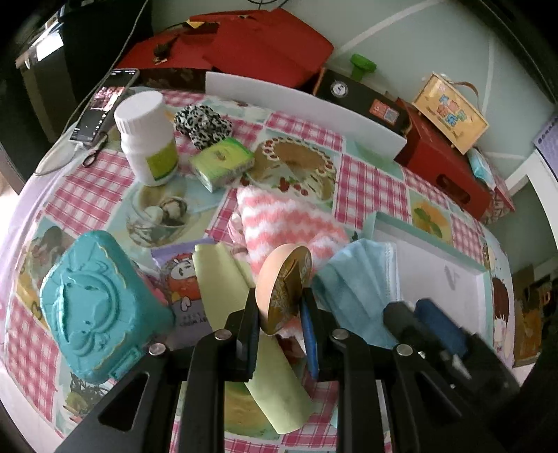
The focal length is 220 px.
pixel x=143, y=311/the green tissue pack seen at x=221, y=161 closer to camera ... pixel x=143, y=311
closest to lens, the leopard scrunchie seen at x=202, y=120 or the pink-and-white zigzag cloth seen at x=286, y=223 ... the pink-and-white zigzag cloth
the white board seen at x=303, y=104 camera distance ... 32 cm
